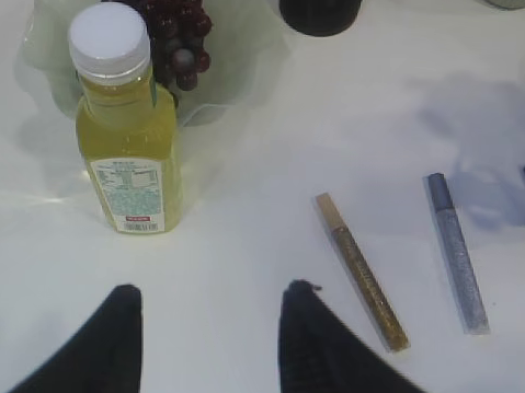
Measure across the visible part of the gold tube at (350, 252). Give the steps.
Physical size: about 13.0 cm
Endpoints: (321, 195), (401, 349)
Size in pixels = sqrt((401 - 321)^2 + (349 - 195)^2) = 174 px
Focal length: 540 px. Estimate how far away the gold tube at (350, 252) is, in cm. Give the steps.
Distance = focal length * physical size / size in pixels = 540 * 13.0 / 174 = 40.3 cm
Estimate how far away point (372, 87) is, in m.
0.503
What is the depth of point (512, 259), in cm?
42.4
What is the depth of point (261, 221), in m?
0.440
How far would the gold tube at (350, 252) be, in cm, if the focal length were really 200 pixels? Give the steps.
Distance = focal length * physical size / size in pixels = 200 * 13.0 / 174 = 14.9 cm
